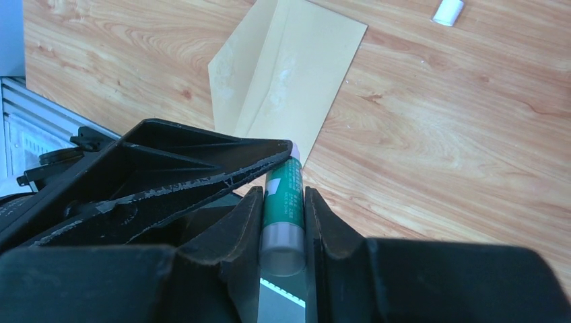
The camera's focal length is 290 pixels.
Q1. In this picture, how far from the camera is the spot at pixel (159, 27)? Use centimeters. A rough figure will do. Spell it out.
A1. forty-one centimetres

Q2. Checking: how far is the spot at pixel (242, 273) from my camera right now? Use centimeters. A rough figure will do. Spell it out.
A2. eight centimetres

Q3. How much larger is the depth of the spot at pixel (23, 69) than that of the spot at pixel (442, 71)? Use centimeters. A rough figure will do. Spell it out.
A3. twenty-six centimetres

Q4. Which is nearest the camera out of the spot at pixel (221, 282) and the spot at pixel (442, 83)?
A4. the spot at pixel (221, 282)

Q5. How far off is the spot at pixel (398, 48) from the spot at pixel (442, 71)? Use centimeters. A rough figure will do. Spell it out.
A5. five centimetres

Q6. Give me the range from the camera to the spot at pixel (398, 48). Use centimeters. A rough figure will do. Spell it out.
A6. thirty-two centimetres

